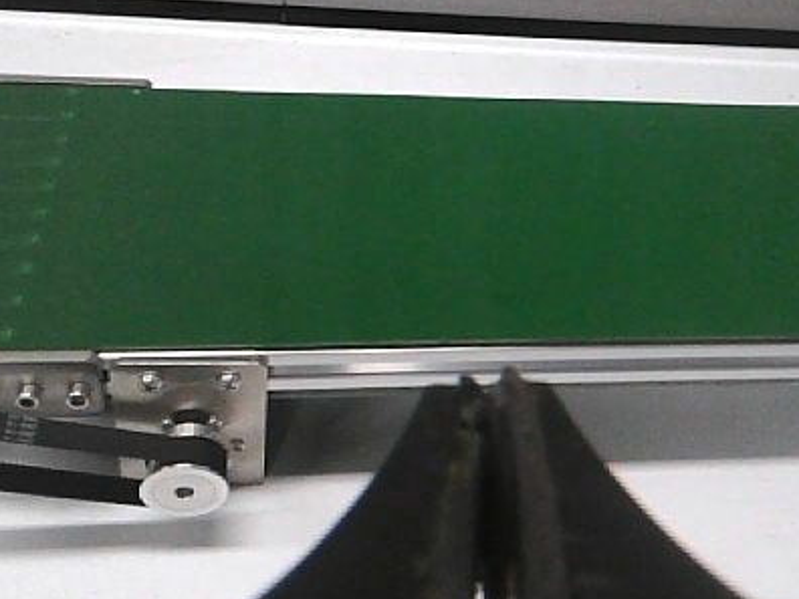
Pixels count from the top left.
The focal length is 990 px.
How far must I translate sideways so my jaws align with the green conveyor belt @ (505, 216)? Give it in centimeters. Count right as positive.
+1.2
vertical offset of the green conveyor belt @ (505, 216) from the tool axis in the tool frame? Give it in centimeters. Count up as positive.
-6.6
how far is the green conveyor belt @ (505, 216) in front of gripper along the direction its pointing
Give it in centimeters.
28.0
